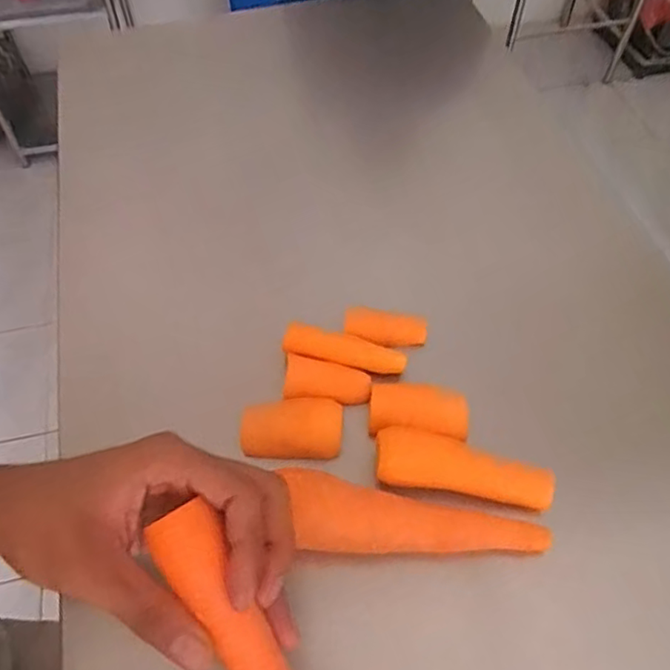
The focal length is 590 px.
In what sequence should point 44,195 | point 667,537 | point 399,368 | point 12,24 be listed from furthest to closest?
point 44,195 > point 12,24 > point 667,537 > point 399,368

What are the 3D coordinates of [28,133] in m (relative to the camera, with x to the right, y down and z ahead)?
(-0.951, -0.624, 1.821)

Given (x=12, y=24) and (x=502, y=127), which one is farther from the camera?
(x=502, y=127)

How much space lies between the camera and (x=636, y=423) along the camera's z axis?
962 mm

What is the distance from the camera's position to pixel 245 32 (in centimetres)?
77.3

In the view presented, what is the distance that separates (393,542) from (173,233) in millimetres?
918

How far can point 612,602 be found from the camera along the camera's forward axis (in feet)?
2.978

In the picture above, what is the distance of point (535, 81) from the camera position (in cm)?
183.2

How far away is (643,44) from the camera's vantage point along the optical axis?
5.763 feet

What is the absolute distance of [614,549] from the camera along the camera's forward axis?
937mm

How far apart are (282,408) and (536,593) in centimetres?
74.7

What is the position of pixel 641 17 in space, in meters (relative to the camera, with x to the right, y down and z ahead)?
(0.862, -0.893, 1.672)

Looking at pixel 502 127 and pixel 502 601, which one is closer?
pixel 502 601

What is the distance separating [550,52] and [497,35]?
166 millimetres

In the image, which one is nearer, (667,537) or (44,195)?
(667,537)

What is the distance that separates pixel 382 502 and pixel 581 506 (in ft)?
2.469

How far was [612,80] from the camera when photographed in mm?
1784

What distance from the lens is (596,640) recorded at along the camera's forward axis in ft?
2.909

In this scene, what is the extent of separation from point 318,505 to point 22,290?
1.309m

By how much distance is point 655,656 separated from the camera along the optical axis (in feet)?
2.755

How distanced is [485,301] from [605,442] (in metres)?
0.304

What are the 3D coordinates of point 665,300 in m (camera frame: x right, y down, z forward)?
(0.506, -0.053, 0.911)

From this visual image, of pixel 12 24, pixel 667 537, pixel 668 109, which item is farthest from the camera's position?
pixel 668 109
